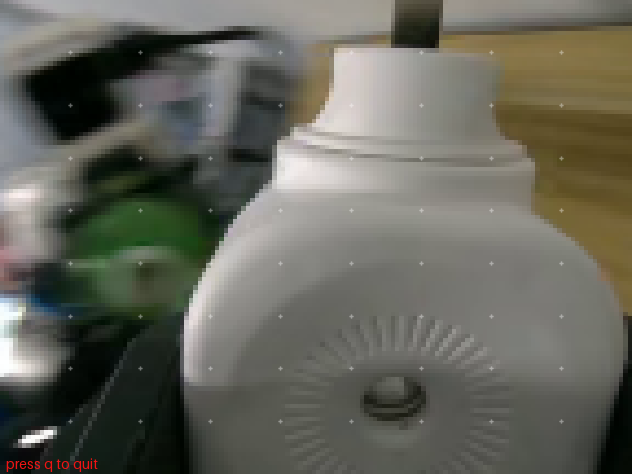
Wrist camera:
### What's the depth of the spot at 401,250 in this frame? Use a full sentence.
The z-distance from the camera to the spot at 401,250 is 6.3 cm.

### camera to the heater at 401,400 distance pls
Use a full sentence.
The z-distance from the camera to the heater at 401,400 is 7.3 cm.

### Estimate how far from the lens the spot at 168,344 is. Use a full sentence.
From where the picture was taken, the spot at 168,344 is about 7.7 cm away.

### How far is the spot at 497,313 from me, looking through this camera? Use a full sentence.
The camera is separated from the spot at 497,313 by 6.4 cm.

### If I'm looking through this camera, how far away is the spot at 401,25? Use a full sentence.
The spot at 401,25 appears at a camera distance of 8.3 cm.

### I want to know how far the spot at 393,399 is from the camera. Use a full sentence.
In this image, the depth of the spot at 393,399 is roughly 7.3 cm.

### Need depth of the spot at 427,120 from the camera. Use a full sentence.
The z-distance from the camera to the spot at 427,120 is 6.8 cm.

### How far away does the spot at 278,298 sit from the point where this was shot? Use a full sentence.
Looking through the camera, the spot at 278,298 is about 6.3 cm away.

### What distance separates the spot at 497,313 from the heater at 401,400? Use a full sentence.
The Euclidean distance from the spot at 497,313 to the heater at 401,400 measures 1.9 cm.

